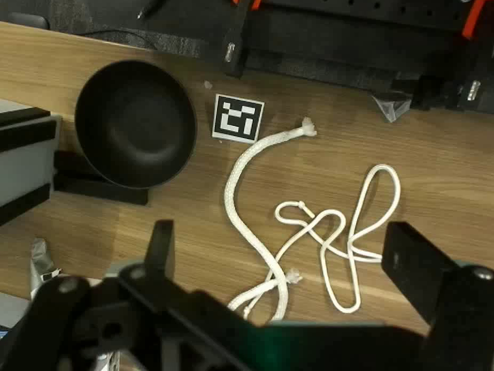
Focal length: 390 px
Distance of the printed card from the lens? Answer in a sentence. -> The distance between the lens and the printed card is 54.4 cm.
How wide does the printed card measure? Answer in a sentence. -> The printed card is approximately 6.7 cm in width.
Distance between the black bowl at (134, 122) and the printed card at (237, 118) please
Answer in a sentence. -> The vector from the black bowl to the printed card has a length of 15.4 cm.
